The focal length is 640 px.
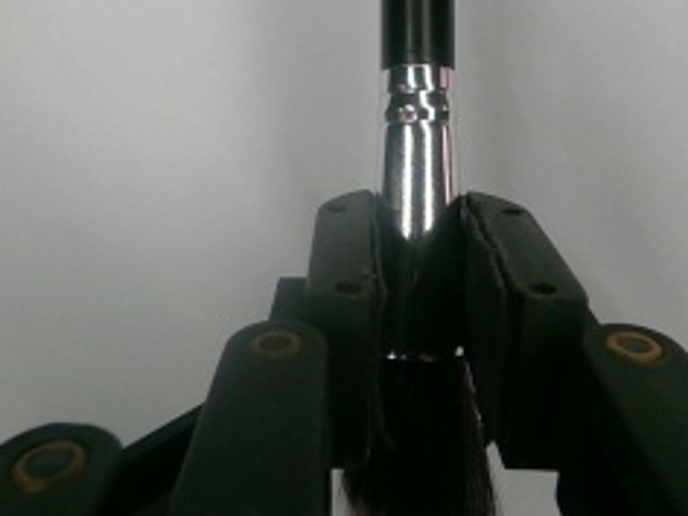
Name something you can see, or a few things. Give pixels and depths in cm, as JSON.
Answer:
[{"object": "makeup brush", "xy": [418, 91], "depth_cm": 9.3}]

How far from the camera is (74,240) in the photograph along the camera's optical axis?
154 millimetres

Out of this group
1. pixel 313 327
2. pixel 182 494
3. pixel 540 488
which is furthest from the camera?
pixel 540 488

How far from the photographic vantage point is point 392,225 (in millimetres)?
96

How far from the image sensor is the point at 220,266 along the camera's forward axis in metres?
0.153

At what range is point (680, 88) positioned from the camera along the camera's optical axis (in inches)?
5.83

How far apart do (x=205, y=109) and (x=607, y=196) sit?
99mm

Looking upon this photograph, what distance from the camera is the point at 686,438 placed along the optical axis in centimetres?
5.8

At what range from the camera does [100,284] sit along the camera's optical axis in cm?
15.4

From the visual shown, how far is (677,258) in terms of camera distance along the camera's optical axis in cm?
15.0

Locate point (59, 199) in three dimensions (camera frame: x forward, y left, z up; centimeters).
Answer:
(15.4, 6.8, 1.4)

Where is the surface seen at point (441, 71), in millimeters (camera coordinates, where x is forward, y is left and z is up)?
(93, -15, 28)

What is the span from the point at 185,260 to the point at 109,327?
0.080 feet

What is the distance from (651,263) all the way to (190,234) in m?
0.111

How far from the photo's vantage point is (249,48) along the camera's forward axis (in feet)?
0.495

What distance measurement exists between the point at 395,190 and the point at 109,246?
87mm

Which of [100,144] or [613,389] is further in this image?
[100,144]

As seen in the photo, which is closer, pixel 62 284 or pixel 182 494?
pixel 182 494
